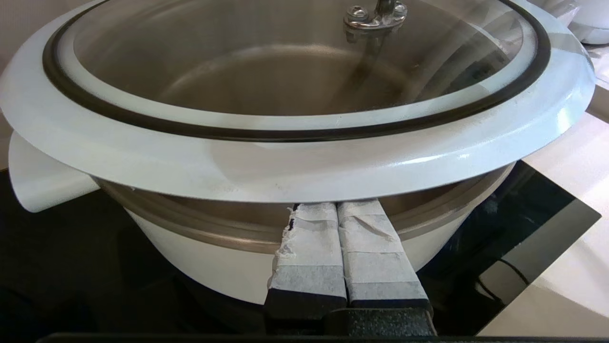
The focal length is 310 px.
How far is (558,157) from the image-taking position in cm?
34.3

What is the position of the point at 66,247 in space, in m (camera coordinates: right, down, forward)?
(-0.207, 0.063, 0.266)

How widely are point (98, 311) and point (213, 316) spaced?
0.284ft

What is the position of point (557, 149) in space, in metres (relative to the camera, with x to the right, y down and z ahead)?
(0.290, -0.030, 0.351)

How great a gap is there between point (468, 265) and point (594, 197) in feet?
0.538

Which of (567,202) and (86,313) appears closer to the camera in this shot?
(86,313)

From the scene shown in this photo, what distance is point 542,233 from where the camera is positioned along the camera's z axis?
28.0 centimetres

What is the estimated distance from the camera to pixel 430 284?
0.256 meters

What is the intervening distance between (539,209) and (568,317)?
10.0 cm

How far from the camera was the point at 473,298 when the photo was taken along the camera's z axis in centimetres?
24.4

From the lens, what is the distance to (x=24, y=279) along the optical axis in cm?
24.7

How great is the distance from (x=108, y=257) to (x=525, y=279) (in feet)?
1.144

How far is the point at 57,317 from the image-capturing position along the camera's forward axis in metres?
0.225

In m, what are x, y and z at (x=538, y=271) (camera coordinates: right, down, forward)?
(0.196, 0.081, 0.258)

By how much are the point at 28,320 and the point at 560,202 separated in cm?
46.6

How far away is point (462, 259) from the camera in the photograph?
268 mm

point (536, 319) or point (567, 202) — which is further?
point (567, 202)

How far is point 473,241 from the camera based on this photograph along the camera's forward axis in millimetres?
278

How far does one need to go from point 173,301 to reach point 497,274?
0.262 meters

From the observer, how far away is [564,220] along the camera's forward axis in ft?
0.946
